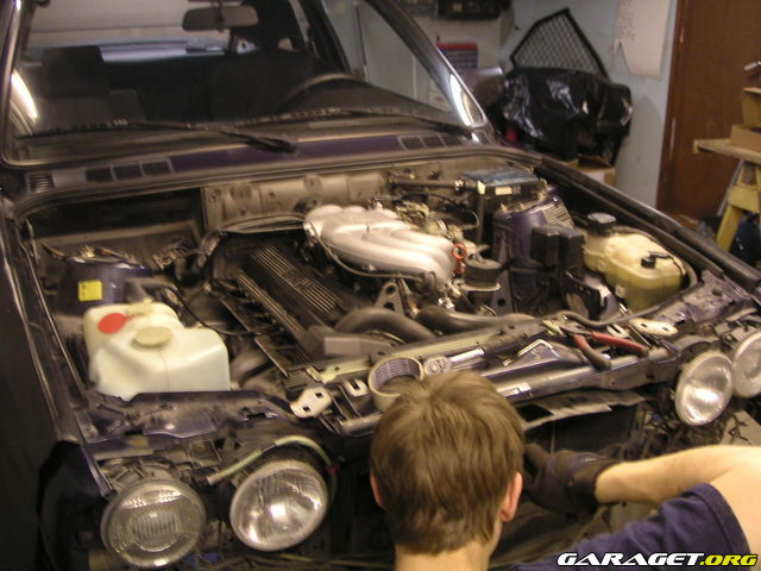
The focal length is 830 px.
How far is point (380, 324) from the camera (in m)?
1.59
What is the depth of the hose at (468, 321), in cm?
165.0
